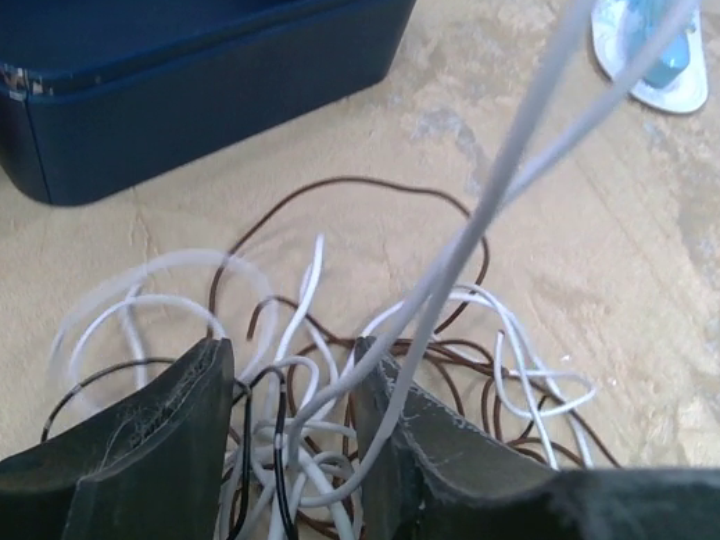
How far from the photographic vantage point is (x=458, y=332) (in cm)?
22.5

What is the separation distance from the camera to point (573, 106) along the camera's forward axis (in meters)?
0.32

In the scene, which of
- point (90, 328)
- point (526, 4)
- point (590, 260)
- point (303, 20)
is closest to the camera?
point (90, 328)

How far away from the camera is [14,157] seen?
7.40 inches

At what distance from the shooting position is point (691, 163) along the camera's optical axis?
0.32 metres

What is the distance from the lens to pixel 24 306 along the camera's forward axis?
0.603 ft

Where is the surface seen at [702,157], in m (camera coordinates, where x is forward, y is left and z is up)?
(0.323, -0.181, 0.060)

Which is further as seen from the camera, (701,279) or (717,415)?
(701,279)

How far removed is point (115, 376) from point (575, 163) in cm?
22.8

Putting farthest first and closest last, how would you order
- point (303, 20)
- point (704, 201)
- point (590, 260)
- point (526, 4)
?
point (526, 4) > point (704, 201) > point (590, 260) > point (303, 20)

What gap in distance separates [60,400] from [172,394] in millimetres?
94

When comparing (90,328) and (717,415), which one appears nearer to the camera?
(90,328)

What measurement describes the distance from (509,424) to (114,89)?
0.556 feet

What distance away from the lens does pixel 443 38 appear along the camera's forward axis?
1.045ft

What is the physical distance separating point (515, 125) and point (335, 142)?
0.08 metres

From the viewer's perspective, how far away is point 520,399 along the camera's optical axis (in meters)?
0.22

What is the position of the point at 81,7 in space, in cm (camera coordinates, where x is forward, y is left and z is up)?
(25.6, 12.6, 11.8)

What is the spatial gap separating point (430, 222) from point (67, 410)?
0.15 meters

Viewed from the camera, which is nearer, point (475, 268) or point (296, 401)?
point (296, 401)

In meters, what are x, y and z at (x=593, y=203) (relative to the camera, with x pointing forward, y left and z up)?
(0.282, -0.107, 0.031)

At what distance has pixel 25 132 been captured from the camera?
173 mm

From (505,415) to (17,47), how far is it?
0.790 ft

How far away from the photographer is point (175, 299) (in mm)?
199
